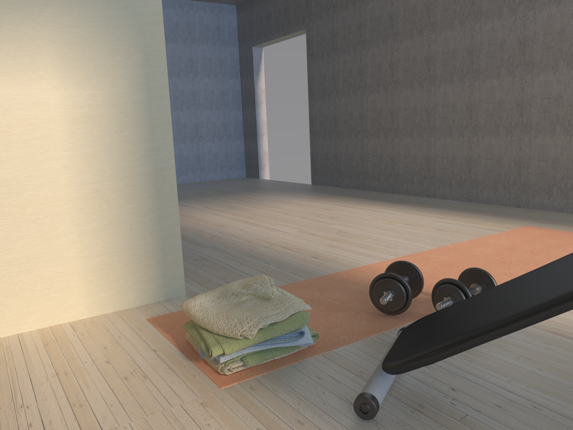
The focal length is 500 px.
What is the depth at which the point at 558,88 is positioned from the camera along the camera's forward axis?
3.92 meters

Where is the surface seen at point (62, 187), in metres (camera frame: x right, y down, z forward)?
(-0.91, -0.11, 2.02)

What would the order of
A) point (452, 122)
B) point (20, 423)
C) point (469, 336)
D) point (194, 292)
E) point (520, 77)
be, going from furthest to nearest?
point (452, 122) → point (520, 77) → point (194, 292) → point (20, 423) → point (469, 336)

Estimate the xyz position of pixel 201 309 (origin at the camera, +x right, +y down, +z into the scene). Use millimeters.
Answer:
(-291, 326, 1706)

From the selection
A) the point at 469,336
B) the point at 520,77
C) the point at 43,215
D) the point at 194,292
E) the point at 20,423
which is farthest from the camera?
the point at 520,77

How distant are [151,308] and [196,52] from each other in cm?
627

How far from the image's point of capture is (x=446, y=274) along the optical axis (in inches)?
98.8

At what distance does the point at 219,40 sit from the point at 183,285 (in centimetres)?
638

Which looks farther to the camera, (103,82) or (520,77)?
(520,77)

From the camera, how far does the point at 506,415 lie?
129 cm

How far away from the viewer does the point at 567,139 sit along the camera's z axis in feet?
12.8

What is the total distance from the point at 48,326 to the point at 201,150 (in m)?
6.09

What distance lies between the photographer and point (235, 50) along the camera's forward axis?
806cm

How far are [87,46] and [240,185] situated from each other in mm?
5205

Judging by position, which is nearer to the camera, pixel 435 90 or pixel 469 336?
pixel 469 336

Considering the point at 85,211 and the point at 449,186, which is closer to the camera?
the point at 85,211

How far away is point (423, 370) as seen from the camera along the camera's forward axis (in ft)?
5.09

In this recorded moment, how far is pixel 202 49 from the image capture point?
776 cm

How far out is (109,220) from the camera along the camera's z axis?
2139mm

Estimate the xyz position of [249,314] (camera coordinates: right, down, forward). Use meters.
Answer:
(-0.12, 0.32, 1.61)

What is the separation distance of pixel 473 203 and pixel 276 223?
194 cm

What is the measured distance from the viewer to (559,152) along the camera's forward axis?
13.0ft

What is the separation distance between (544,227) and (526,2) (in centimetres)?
190
